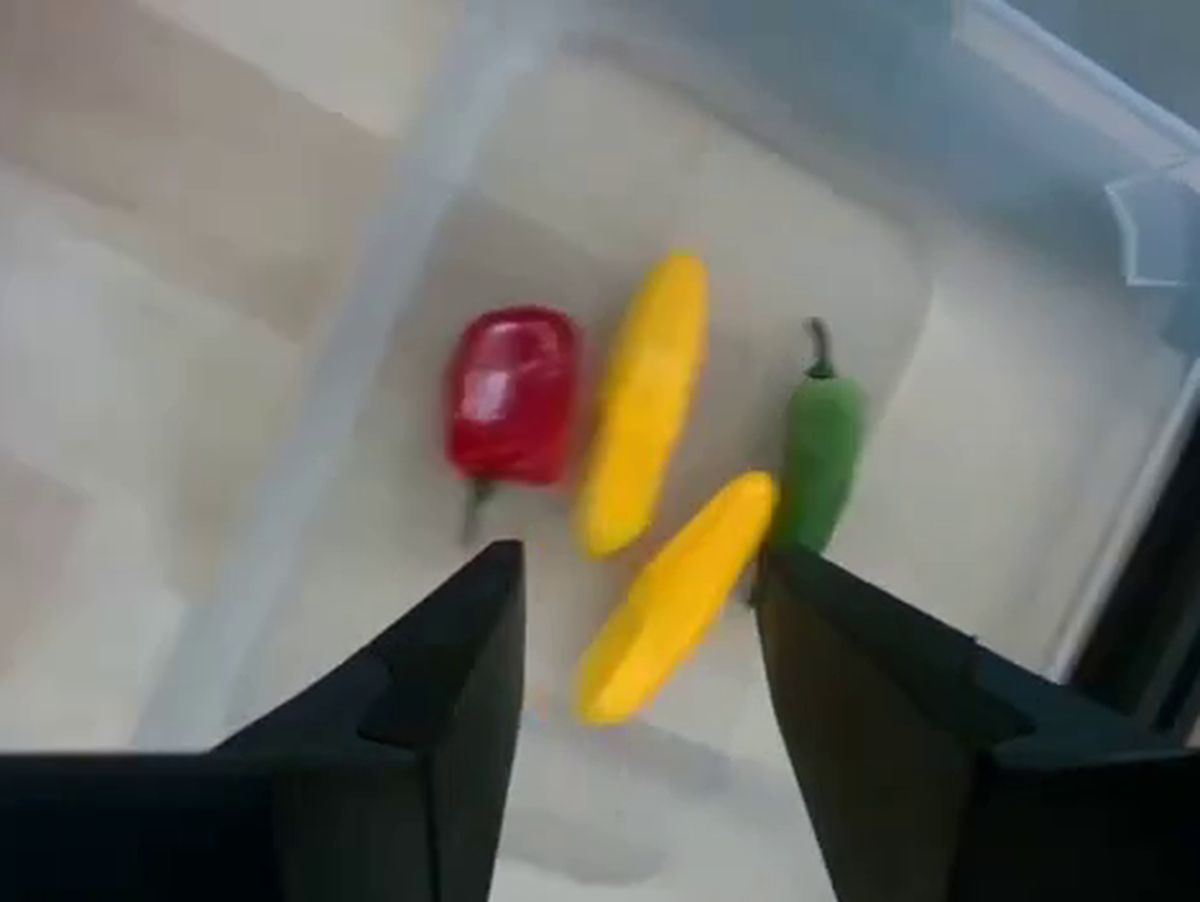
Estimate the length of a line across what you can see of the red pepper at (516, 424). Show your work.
True size ≈ 2.3 cm
Edge pixels: (448, 422), (568, 426)
Size in pixels = sqrt((568 - 448)^2 + (426 - 422)^2) = 120 px
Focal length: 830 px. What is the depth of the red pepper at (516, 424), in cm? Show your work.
Depth = focal length * true size / size in pixels = 830 * 2.3 / 120 = 15.9 cm
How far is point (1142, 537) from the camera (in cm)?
21.4
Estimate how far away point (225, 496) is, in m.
0.167
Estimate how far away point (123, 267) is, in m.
0.159
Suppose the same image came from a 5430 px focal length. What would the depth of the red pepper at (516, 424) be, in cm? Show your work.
Depth = focal length * true size / size in pixels = 5430 * 2.3 / 120 = 104.1 cm
